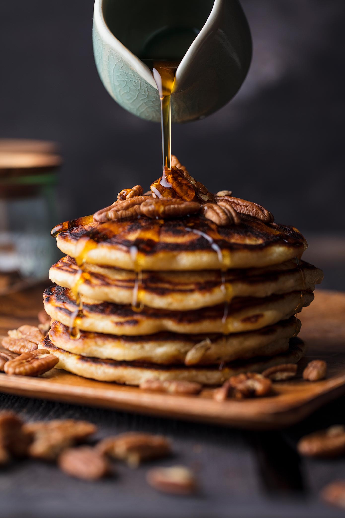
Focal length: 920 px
Prompt: Judging by the image, how wide do you think the pecan half @ (135, 447) is?
Response: 13 mm

Prompt: The pile of pecans on pancake @ (180, 201) vs the bottom pancake @ (164, 371): which is larger in real life?
Response: The bottom pancake

Prompt: Looking at this picture, how long is the top pancake @ (182, 244)?
Response: 109 mm

Prompt: Tell me how long the pancake @ (186, 283) is, end to end.
Response: 117 mm

Prompt: Okay, and how long is the pecan half @ (135, 447)?
Response: 28 mm

